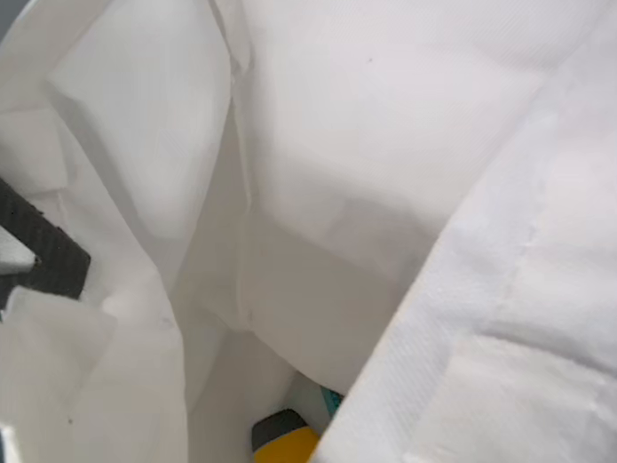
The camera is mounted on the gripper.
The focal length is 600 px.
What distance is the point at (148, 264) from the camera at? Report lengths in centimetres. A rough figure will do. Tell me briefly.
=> Maybe 19 cm.
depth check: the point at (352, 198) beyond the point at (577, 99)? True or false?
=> true
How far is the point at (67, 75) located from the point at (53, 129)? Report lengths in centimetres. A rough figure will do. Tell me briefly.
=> About 2 cm apart.
